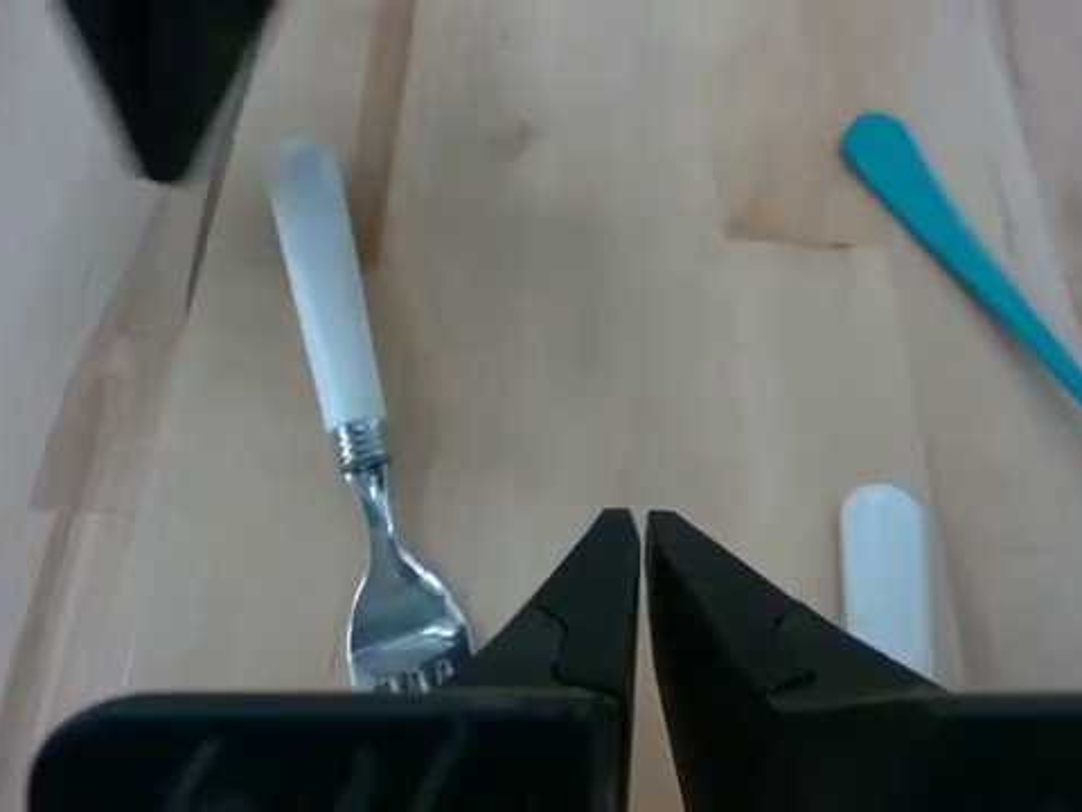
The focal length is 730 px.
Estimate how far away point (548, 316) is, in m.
0.178
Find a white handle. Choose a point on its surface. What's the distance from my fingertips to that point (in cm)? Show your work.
Where the fingertips would meet: at (642, 540), depth ≈ 11.0 cm
White handle: at (309, 199), depth ≈ 18.5 cm
Forward = object depth − fingertip depth = 18.5 − 11.0 = 7.5 cm
Right of the fingertips ≈ -7.7 cm
Down from the fingertips ≈ -7.3 cm
Straight-line distance = √(forward² + right² + down²) = √(7.5² + (-7.7)² + (-7.3)²) = 13.0 cm
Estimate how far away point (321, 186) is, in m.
0.188
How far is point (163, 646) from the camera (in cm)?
14.4
